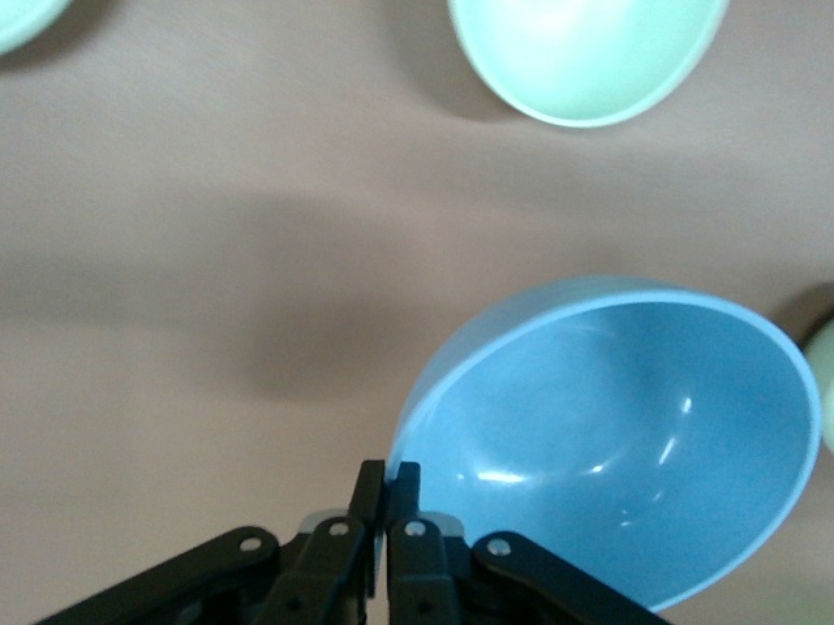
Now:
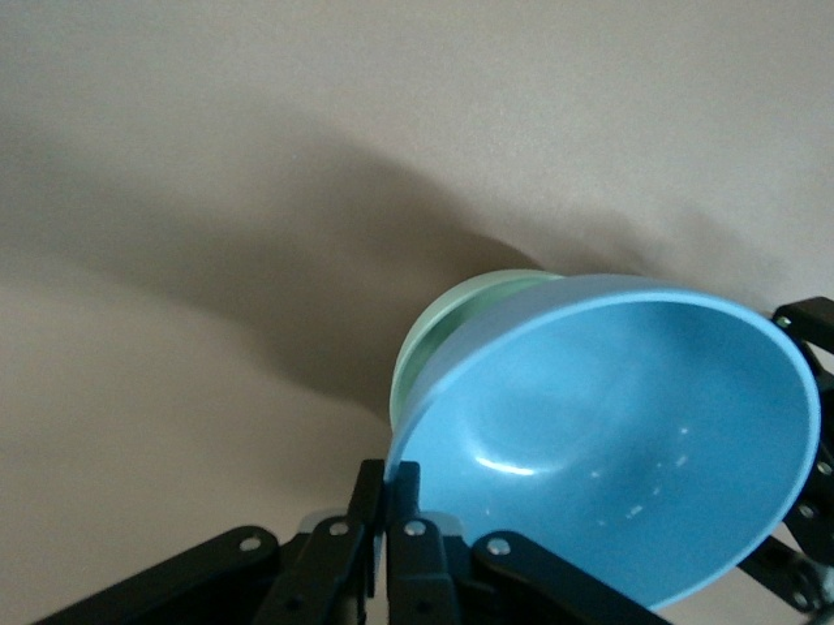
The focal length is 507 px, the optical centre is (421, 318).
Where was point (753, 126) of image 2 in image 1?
out of view
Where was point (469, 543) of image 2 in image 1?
moved
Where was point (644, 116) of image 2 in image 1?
out of view
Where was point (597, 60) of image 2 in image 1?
out of view
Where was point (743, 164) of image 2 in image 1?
out of view
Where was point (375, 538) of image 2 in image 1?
on the gripper
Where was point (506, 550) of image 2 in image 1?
on the gripper
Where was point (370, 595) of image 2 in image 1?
on the gripper
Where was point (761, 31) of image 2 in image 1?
out of view
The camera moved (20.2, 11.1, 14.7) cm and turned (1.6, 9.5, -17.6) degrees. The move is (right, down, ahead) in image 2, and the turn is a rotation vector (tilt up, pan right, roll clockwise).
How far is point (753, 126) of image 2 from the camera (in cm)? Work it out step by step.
Same point in image 1: out of view, so can't triangulate
Estimated depth ≈ 27.6 cm
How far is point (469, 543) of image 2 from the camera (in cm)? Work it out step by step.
Same point in image 1: it moved, so can't triangulate
Estimated depth ≈ 18.6 cm
